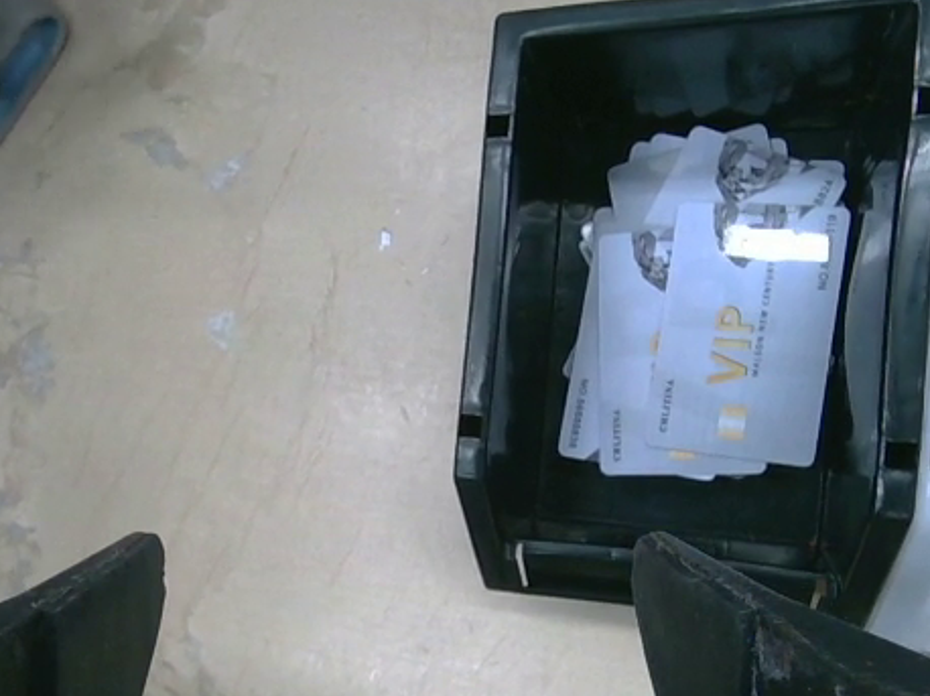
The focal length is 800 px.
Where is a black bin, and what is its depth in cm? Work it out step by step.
Position in the image: (839, 61)
Edges: (475, 257), (928, 298)
Apparent size = √((928 − 475)² + (298 − 257)²) = 455 px
Real size ≈ 11.8 cm
Depth = focal length × real size / apparent size = 800 × 11.8 / 455 = 20.7 cm
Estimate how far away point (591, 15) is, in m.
0.226
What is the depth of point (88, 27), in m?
0.387
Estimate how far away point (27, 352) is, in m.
0.398
